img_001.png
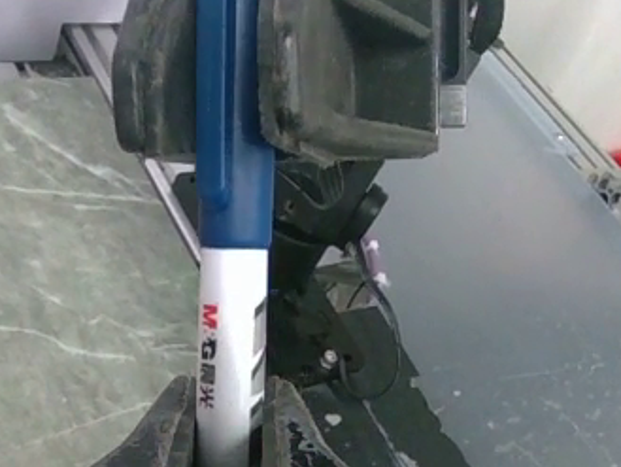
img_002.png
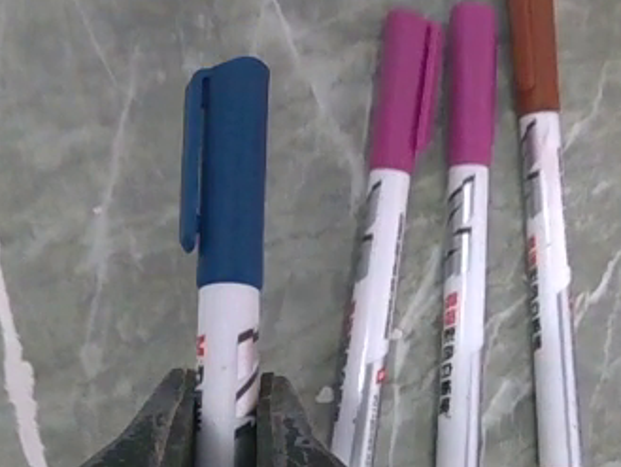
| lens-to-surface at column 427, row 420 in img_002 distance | 20.6 centimeters |
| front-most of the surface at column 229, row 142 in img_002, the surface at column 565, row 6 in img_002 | the surface at column 229, row 142 in img_002 |
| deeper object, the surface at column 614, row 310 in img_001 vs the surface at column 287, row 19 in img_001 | the surface at column 614, row 310 in img_001 |
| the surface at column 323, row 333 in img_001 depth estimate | 57.3 centimeters |
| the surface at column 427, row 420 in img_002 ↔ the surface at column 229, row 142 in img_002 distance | 10.4 centimeters |
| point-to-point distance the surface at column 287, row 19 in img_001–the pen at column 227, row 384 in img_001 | 5.1 centimeters |
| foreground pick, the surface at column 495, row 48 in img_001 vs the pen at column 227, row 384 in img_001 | the pen at column 227, row 384 in img_001 |
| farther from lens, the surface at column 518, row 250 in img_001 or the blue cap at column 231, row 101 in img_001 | the surface at column 518, row 250 in img_001 |
